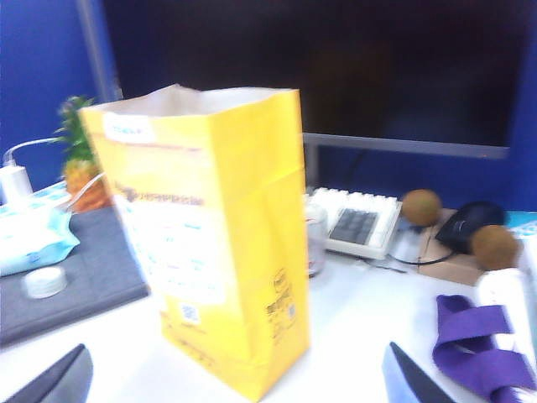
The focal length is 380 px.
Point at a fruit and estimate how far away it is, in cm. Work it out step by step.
Pixel: (422, 205)
Endpoints: (418, 225), (425, 189)
Apparent size = √((425 − 418)² + (225 − 189)²) = 37 px
Physical size ≈ 5.8 cm
Distance = focal length × physical size / apparent size = 380 × 5.8 / 37 = 59.6 cm
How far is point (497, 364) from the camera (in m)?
0.329
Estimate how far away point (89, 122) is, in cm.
31.4
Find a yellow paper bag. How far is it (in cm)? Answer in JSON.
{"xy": [204, 167], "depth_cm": 26.8}
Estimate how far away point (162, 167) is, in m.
0.289
